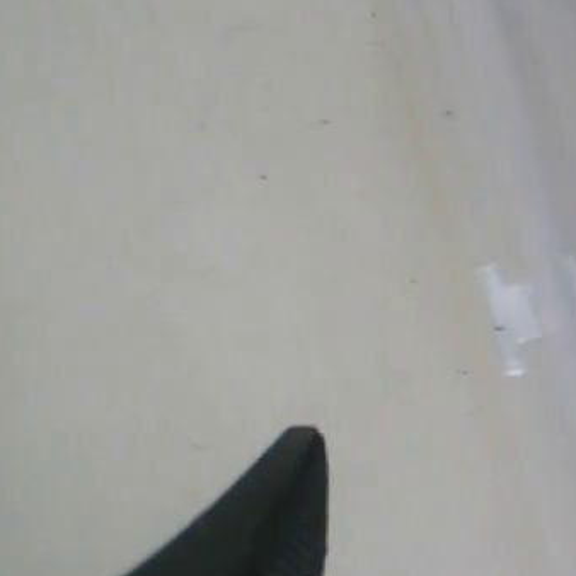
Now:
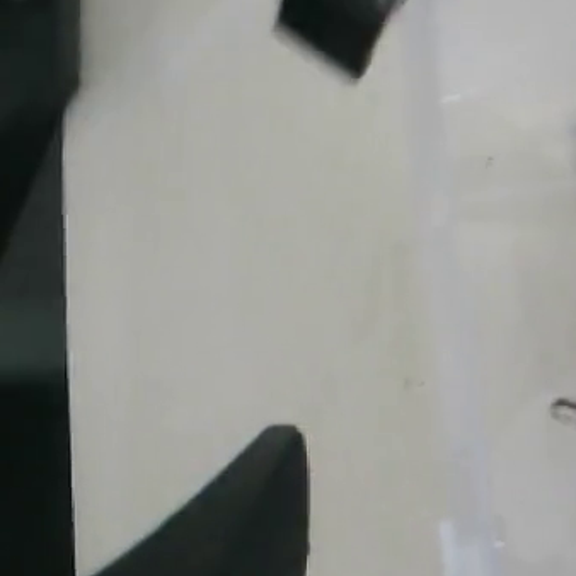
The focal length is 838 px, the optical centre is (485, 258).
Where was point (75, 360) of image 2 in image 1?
out of view
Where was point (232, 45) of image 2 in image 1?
out of view
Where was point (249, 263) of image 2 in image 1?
[33, 71]
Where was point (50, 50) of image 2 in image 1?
out of view
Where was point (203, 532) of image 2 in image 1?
on the gripper
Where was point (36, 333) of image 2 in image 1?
out of view
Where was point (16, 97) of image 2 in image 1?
out of view
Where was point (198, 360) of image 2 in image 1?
out of view
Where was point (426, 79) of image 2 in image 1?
out of view
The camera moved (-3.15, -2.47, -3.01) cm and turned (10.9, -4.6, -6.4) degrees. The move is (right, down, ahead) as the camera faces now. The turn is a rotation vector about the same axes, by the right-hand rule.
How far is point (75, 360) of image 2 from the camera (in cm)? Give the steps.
Match in image 1: out of view, so can't triangulate
Depth by eye ~ 33.0 cm
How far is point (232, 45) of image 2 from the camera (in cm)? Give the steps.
Match in image 1: out of view, so can't triangulate
Depth by eye ~ 37.2 cm
